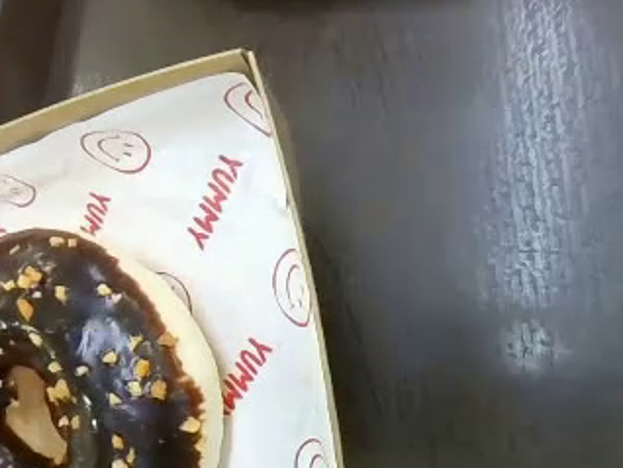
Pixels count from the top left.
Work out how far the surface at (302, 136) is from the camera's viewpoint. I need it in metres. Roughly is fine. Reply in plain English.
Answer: 0.26 metres.
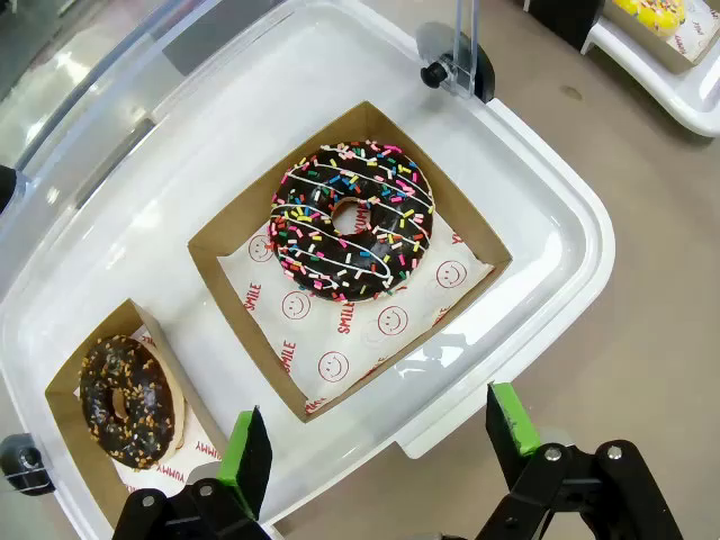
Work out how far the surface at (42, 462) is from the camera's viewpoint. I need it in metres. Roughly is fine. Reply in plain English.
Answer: 0.24 metres.
